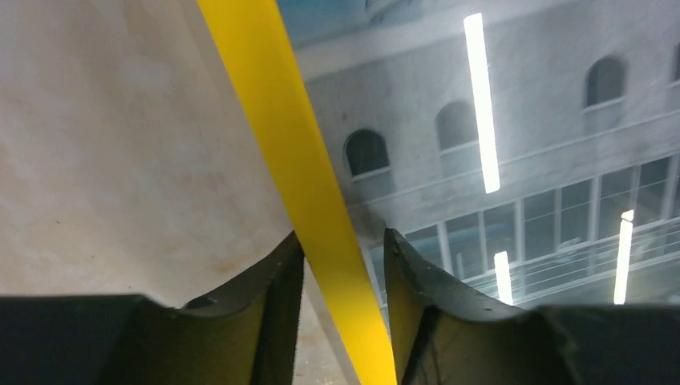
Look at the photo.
- Quick one: fingertip distance to the yellow bar?
A) 5.4cm B) 3.3cm C) 9.0cm D) 14.9cm
- C
